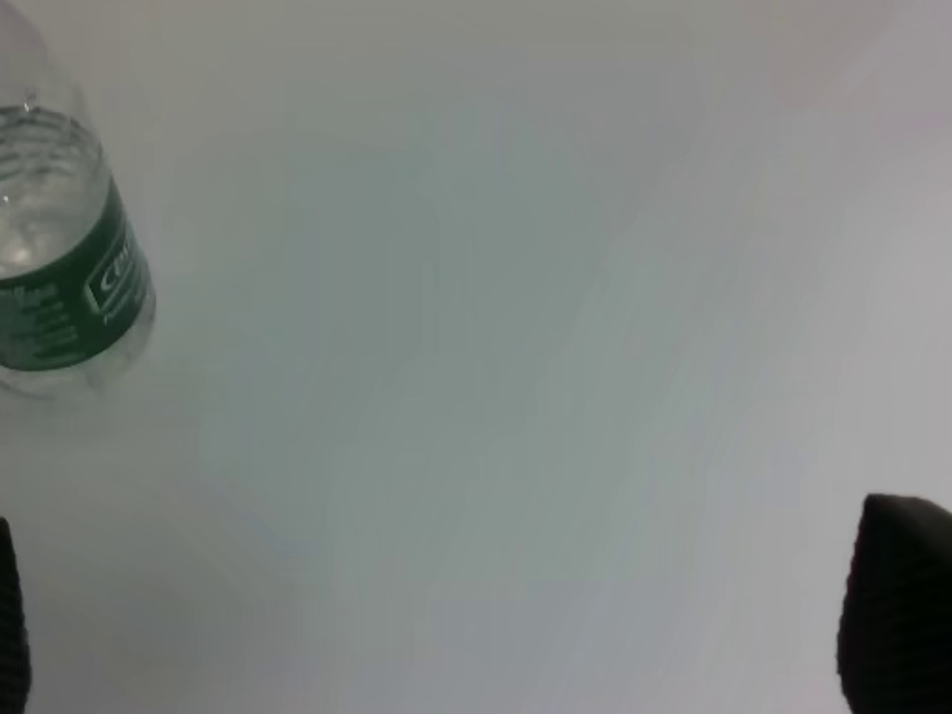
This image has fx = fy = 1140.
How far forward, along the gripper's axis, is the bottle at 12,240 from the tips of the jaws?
0.187 m or so.

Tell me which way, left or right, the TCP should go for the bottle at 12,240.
Left, I think.

